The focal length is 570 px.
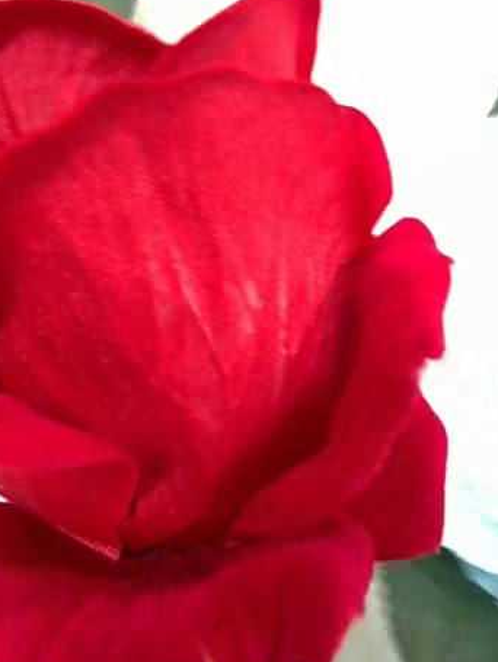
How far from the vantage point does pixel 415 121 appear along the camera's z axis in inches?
7.82

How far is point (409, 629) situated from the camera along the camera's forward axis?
0.172 meters

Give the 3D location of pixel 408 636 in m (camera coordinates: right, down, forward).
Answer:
(0.048, 0.093, 0.172)

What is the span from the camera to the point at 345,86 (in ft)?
0.644

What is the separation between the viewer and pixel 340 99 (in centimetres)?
19.5

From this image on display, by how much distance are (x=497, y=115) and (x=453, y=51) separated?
0.089 ft

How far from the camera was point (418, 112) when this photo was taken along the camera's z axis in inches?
7.84

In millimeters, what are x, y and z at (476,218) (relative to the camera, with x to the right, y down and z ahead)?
(77, -38, 198)

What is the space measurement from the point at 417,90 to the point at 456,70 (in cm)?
1.7

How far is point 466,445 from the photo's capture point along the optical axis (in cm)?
18.8

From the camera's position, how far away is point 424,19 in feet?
0.669

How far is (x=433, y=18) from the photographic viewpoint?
205 mm

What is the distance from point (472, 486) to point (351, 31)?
158mm

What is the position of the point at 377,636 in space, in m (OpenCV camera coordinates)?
(0.040, 0.095, 0.175)

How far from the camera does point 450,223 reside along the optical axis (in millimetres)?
196
